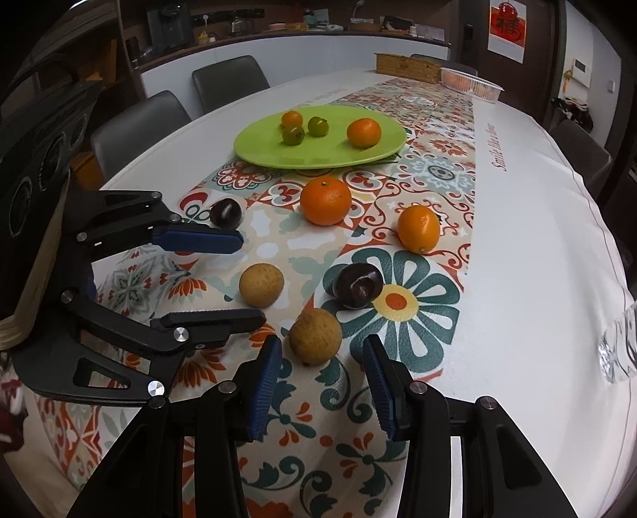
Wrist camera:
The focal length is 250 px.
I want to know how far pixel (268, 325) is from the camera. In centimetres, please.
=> 15 cm
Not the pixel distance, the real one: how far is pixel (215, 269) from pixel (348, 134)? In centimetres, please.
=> 21 cm
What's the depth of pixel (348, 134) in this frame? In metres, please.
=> 0.25 m
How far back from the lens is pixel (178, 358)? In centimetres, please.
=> 9 cm
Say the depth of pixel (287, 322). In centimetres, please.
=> 15 cm
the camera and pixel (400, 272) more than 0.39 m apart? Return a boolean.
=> false
